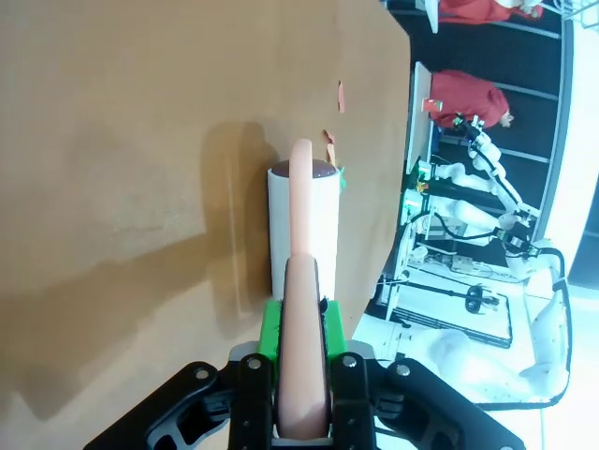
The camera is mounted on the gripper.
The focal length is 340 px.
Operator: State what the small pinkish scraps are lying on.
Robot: The small pinkish scraps are on the brown tabletop.
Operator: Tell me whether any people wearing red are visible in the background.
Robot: Yes, there are people in red tops in the background.
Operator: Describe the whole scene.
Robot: A gripper with black linkages and green parts is over a brown surface, with a long pinkish-tan object in the middle and a white cylinder with a dark brown end behind it. A few small scraps lie nearby. To the right is a bright room with white robot arms and people in red.
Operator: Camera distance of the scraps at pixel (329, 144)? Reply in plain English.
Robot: The distance between the lens and the scraps at pixel (329, 144) is 12 in.
